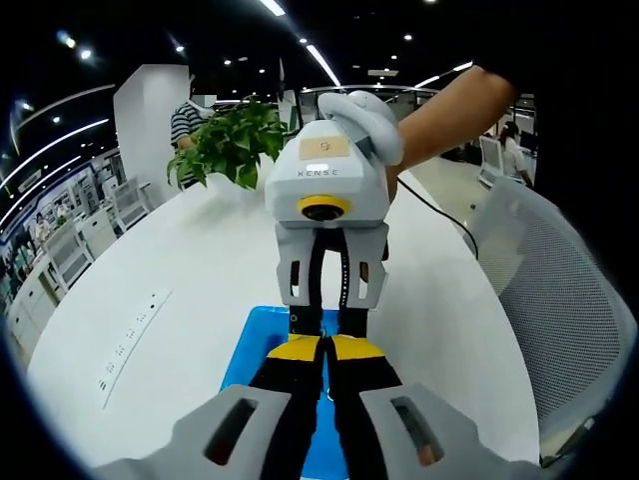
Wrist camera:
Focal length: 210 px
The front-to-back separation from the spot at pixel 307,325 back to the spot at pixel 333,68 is 378.4 cm.
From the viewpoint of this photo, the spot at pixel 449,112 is 16.9 cm away.
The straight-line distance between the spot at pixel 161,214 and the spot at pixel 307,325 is 92.9 cm.
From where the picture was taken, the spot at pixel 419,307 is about 26.0 cm away.
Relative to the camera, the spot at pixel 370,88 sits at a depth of 468.4 cm.
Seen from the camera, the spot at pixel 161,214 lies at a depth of 72.3 cm.
